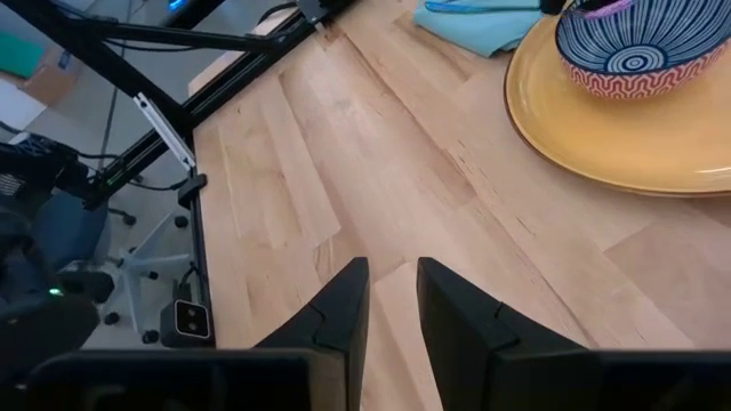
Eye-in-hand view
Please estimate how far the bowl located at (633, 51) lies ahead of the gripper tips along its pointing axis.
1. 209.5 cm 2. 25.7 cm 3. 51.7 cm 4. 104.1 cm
2.
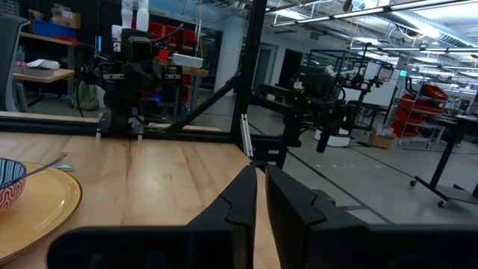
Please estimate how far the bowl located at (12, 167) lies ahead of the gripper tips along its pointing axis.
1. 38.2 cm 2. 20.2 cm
2.
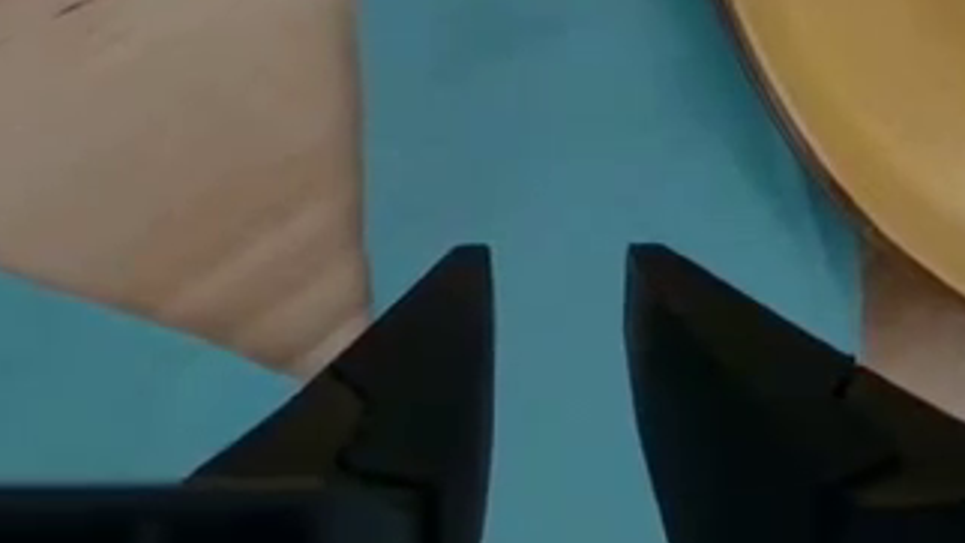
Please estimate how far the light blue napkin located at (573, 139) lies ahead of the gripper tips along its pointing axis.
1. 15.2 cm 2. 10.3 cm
2.
